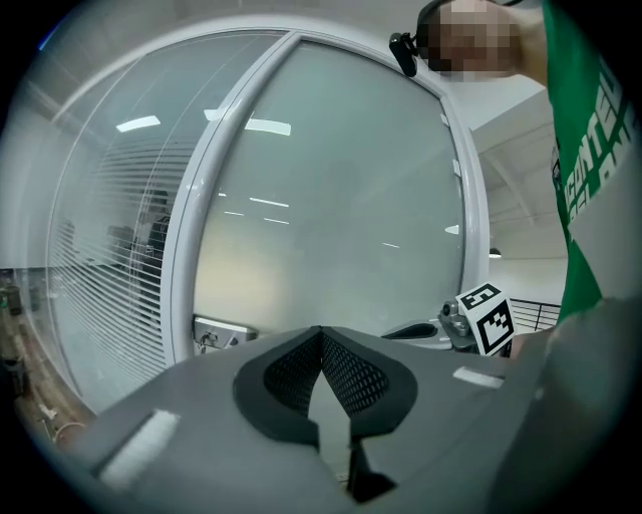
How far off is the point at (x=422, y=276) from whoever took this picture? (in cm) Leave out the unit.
43.8
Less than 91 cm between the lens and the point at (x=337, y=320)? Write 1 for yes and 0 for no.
1
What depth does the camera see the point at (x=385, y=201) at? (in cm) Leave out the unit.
41.4
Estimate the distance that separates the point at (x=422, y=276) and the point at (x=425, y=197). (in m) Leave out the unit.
0.272
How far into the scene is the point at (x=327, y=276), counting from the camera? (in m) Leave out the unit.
0.383
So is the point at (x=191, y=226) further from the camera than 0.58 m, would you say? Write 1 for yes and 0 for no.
0
